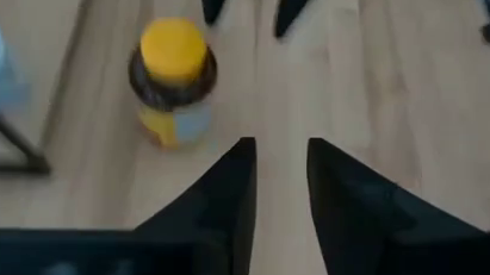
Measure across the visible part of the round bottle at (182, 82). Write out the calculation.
Actual span: about 6.2 cm
Endpoints: (131, 82), (215, 82)
Apparent span = 215 - 131 = 84 px
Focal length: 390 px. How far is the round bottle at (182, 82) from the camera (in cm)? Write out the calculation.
Distance from the camera = focal length * actual span / apparent span = 390 * 6.2 / 84 = 28.8 cm
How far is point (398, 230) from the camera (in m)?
0.059
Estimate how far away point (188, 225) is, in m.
0.061
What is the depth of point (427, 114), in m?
0.451
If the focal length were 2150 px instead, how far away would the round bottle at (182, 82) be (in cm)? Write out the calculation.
Distance from the camera = focal length * actual span / apparent span = 2150 * 6.2 / 84 = 158.7 cm
